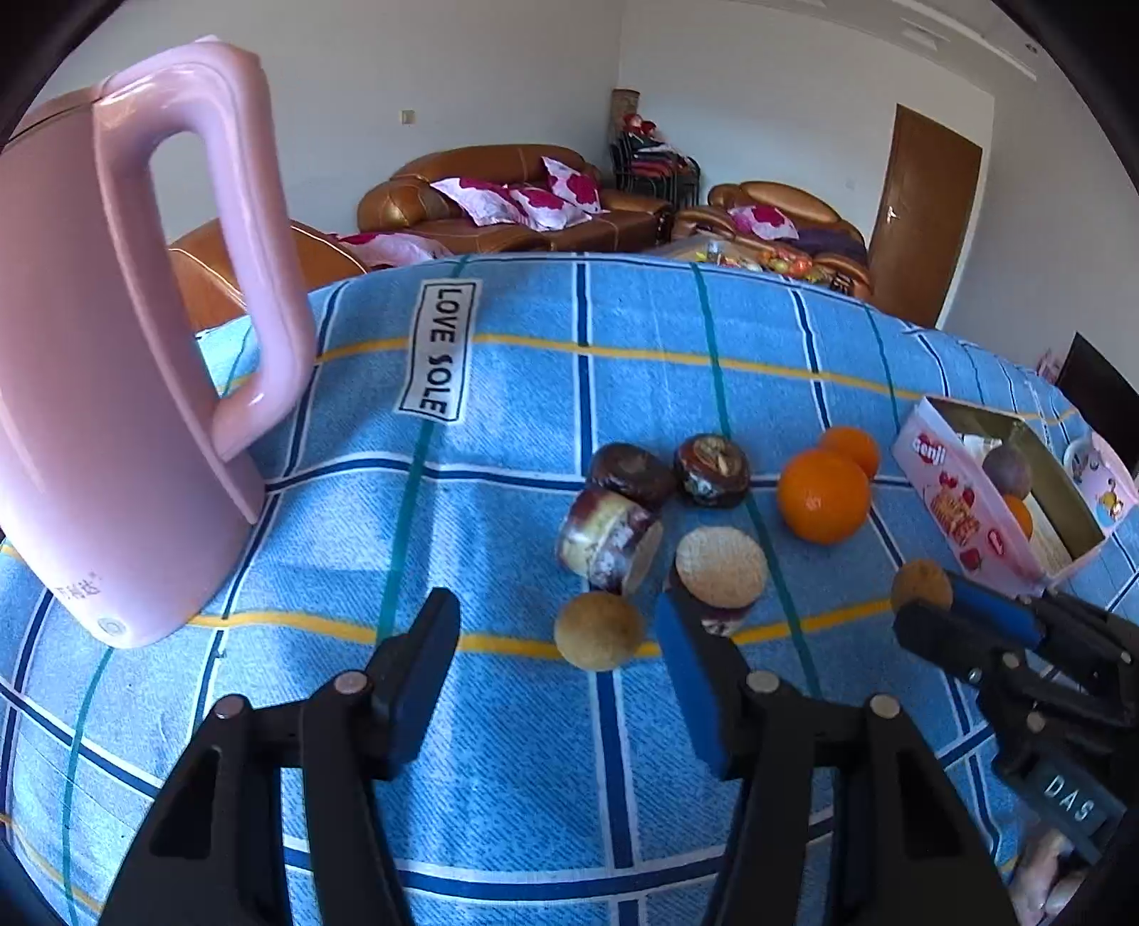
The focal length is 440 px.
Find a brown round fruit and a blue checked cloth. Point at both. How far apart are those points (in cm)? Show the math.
Brown round fruit: pixel (599, 631), depth ≈ 12.9 cm
Blue checked cloth: pixel (559, 798), depth ≈ 10.3 cm
Gap across the image ≈ 4.7 cm
Depth gap = 12.9 − 10.3 = 2.6 cm
Distance = √(gap across the image² + depth gap²) = √(4.7² + 2.6²) = 5.4 cm
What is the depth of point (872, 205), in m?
2.460
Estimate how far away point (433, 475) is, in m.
0.188
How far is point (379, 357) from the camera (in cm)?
21.9
